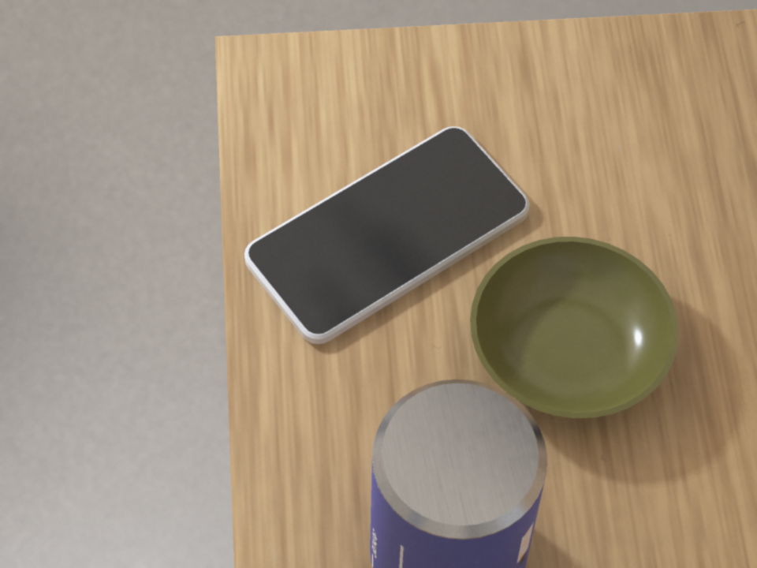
Relative to the camera, the can located at (456, 479) sits at a depth of 75 cm.
The Euclidean distance from the bowl located at (574, 327) to the spot at pixel (740, 20) measures 23 cm.
The estimated distance from the phone located at (385, 234) to the can located at (456, 479) is 21 cm.
The phone located at (385, 234) appears at a camera distance of 93 cm.
